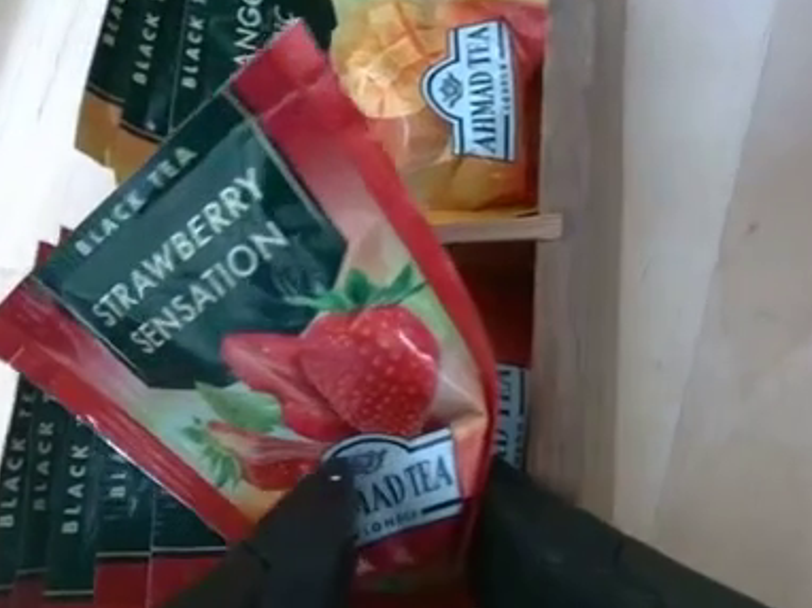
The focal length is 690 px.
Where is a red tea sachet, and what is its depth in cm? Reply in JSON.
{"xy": [243, 324], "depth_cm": 9.4}
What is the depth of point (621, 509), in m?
0.133
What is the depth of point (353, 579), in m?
0.090
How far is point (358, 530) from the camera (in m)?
0.093
